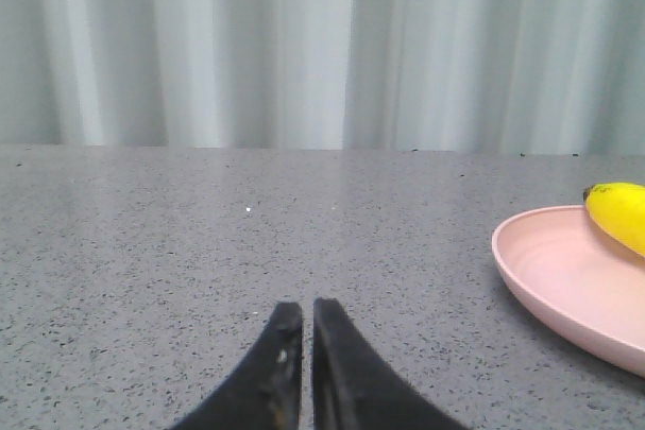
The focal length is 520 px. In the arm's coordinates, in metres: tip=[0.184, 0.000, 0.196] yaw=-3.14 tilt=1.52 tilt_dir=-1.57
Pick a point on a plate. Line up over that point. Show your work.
Plate: at (577, 278)
Going straight down, the gripper lands: below the picture
Offset right in the picture ~ 0.186 m
Offset up in the picture ~ 0.206 m
Picture right, in the arm's axes = (cos(yaw), sin(yaw)) = (cos(-3.14), sin(-3.14)) = (-1.000, -0.002)
Picture up, in the arm's axes = (-sin(yaw), cos(yaw)) = (0.002, -1.000)
Move = offset right * picture right + offset up * picture up = 0.186 * (-1.000, -0.002) + 0.206 * (0.002, -1.000) = (-0.186, -0.206) m
Goal = tip + move = (0.184, 0.000) + (-0.186, -0.206) = (-0.002, -0.206) m
Distance to move = sqrt((-0.186)**2 + (-0.206)**2) = 0.278 m
Already lined up (within 0.02 m)? 0.278 >= 0.02, so no
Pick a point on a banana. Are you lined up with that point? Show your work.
Banana: at (615, 204)
Going straight down, the gripper lands: below the picture
Offset right in the picture ~ 0.214 m
Offset up in the picture ~ 0.234 m
Picture right, in the arm's axes = (cos(yaw), sin(yaw)) = (cos(-3.14), sin(-3.14)) = (-1.000, -0.002)
Picture up, in the arm's axes = (-sin(yaw), cos(yaw)) = (0.002, -1.000)
Move = offset right * picture right + offset up * picture up = 0.214 * (-1.000, -0.002) + 0.234 * (0.002, -1.000) = (-0.214, -0.234) m
Goal = tip + move = (0.184, 0.000) + (-0.214, -0.234) = (-0.030, -0.234) m
Distance to move = sqrt((-0.214)**2 + (-0.234)**2) = 0.317 m
Lined up (within 0.02 m)? 0.317 >= 0.02, so no
